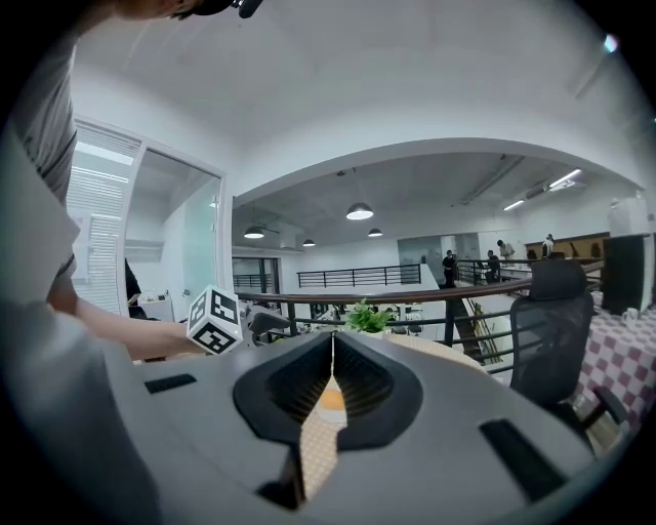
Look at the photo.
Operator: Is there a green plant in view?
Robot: Yes, there is.
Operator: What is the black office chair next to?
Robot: The black office chair is next to a table with a checkered cloth.
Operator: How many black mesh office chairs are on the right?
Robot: Just one.
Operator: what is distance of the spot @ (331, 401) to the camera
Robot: 0.40 m
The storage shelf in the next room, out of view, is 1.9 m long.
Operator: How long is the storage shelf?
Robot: The storage shelf is 1.9 m long.
